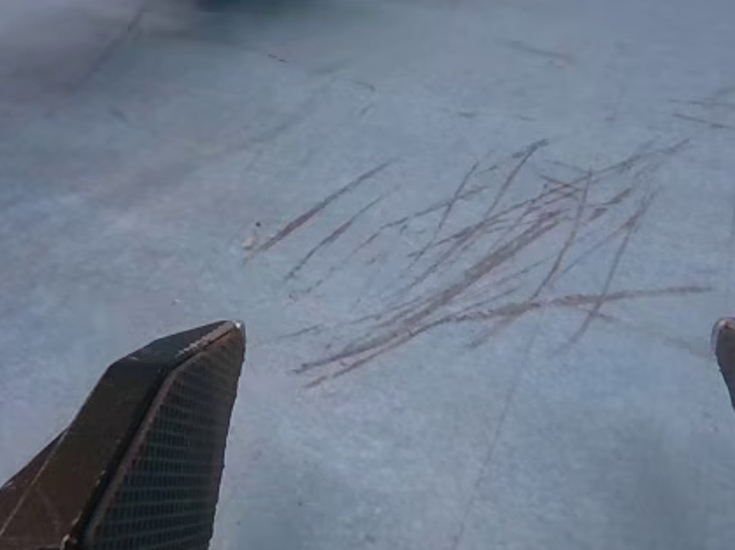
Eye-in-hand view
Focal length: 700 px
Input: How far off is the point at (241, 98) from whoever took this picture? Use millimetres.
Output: 224 millimetres from the camera.
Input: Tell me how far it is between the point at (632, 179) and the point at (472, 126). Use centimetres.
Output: It comes to 5.0 centimetres.
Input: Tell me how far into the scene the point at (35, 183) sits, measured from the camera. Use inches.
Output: The depth is 7.7 inches.
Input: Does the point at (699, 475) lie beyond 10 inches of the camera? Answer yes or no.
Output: no
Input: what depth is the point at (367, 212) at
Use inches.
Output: It's roughly 7.0 inches from the lens.
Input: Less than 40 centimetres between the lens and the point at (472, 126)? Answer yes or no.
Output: yes
